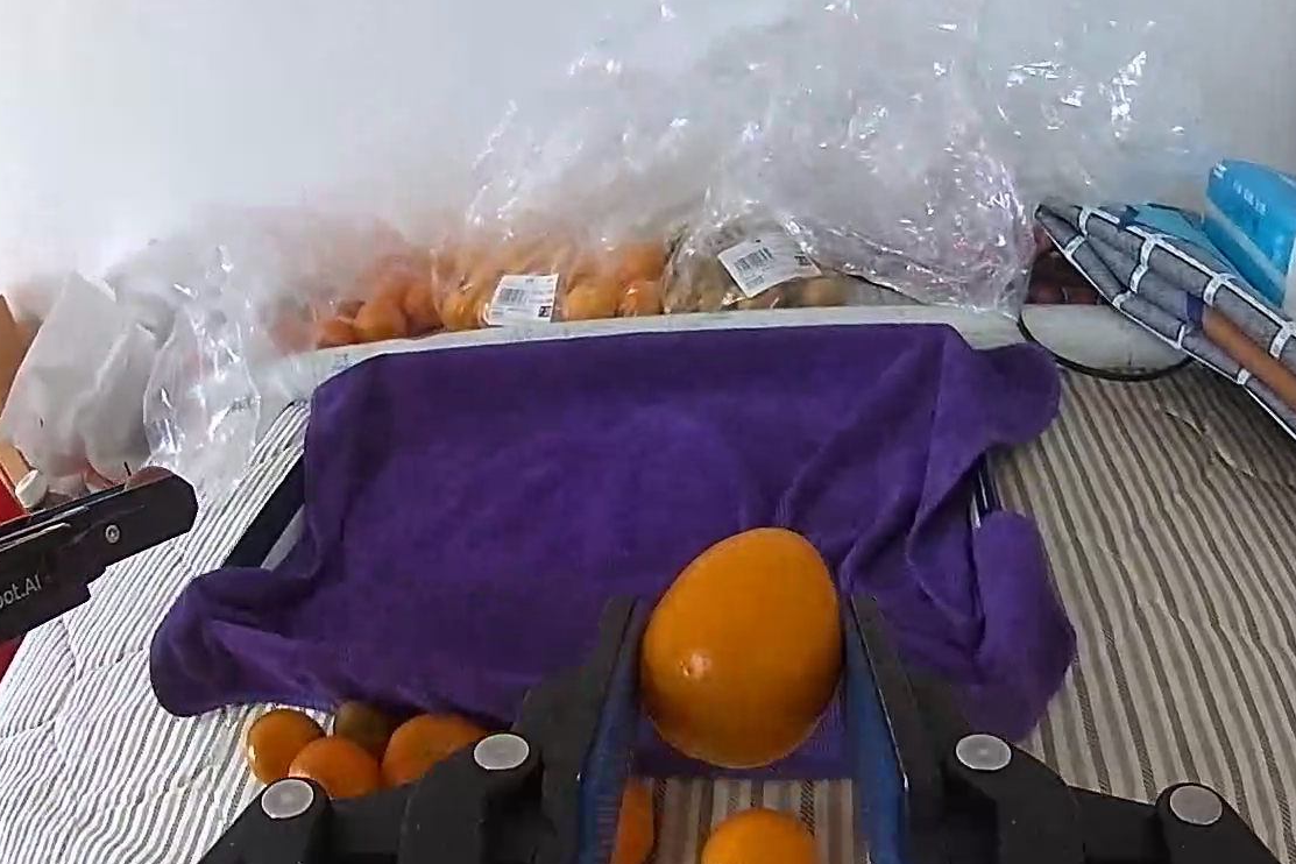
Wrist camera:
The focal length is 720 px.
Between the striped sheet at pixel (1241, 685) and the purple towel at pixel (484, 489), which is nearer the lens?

The striped sheet is nearer.

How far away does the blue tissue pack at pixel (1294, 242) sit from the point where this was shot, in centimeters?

28 cm, roughly.

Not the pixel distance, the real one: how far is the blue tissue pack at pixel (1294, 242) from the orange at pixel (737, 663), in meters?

They're about 0.37 m apart.

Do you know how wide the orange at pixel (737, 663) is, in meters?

I'd estimate 0.03 m.

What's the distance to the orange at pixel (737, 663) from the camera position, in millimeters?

I'd say 101 mm.

